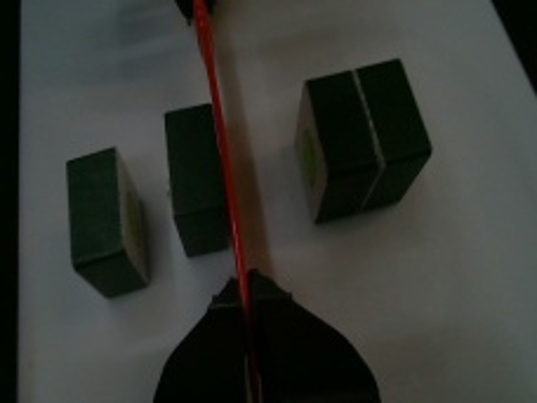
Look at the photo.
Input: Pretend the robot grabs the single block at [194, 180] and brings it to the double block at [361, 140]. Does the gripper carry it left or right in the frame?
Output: right
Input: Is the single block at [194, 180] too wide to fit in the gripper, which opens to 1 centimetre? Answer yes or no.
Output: yes
